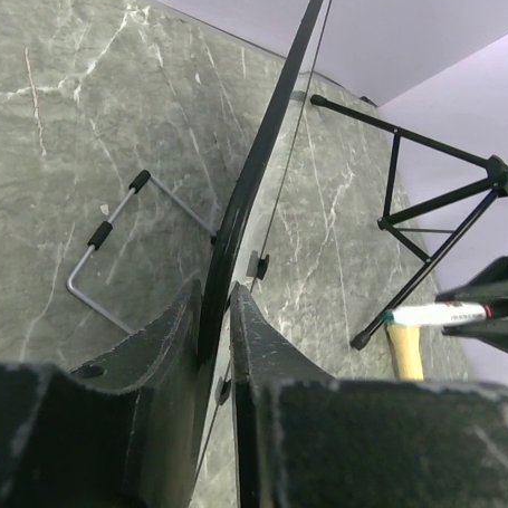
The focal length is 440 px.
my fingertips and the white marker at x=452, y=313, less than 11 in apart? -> Yes.
